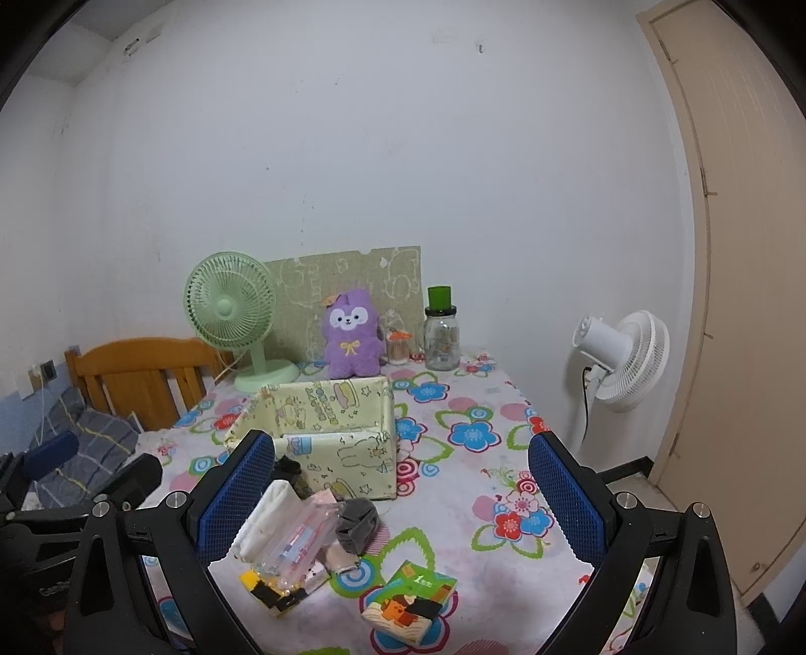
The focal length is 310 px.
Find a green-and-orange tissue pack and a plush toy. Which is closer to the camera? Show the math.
Green-and-orange tissue pack: at (409, 602), depth: about 18.6 cm
Plush toy: at (352, 334), depth: about 69.8 cm
Compare the depths: 18.6 < 69.8
Closer to the camera: green-and-orange tissue pack
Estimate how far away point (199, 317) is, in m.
0.563
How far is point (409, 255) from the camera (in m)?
0.766
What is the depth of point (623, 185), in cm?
70.3
